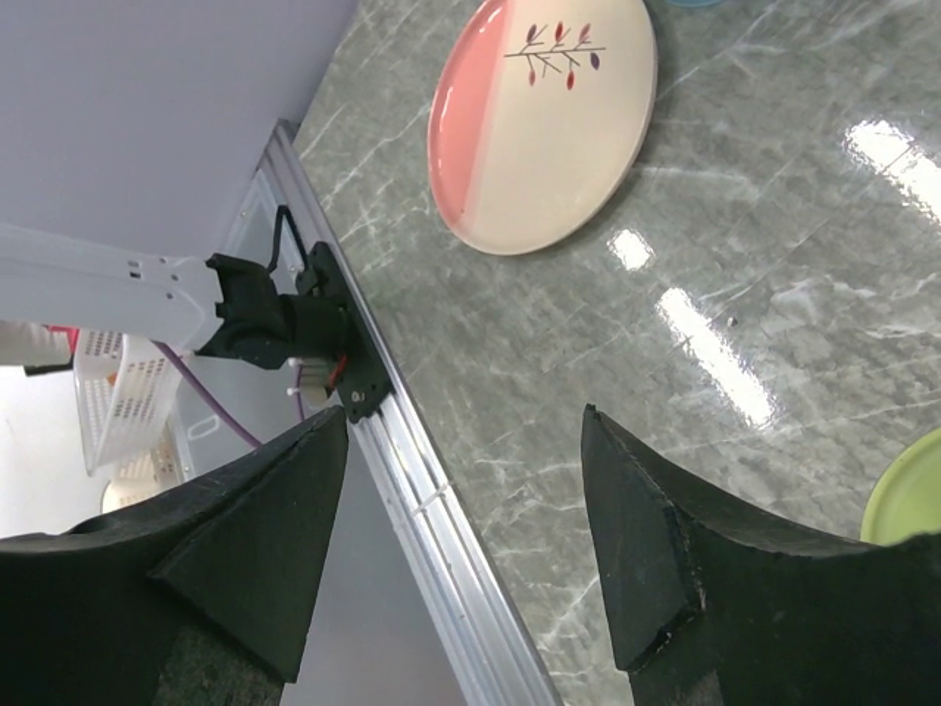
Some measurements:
(1) Determine whether the gripper is lined up with the pink-and-cream plate located at (x=544, y=99) to a tolerance of 5cm.
Solution: no
(2) Does the TCP fall short of the pink-and-cream plate located at (x=544, y=99) after 16cm along its heading?
Solution: yes
